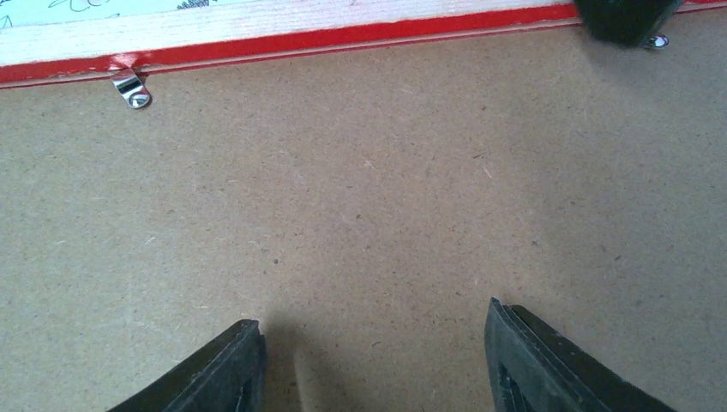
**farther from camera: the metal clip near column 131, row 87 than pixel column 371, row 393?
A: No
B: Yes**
B: Yes

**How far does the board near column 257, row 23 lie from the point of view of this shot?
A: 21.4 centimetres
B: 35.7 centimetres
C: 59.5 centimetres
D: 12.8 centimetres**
D: 12.8 centimetres

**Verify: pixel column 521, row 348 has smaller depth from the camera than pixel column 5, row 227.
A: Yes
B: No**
A: Yes

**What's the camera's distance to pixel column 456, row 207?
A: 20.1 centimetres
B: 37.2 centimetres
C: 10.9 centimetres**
C: 10.9 centimetres

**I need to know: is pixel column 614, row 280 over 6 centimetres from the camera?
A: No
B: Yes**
B: Yes

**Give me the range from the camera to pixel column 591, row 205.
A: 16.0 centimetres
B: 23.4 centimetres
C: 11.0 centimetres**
C: 11.0 centimetres

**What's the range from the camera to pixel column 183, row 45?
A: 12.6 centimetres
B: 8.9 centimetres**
A: 12.6 centimetres

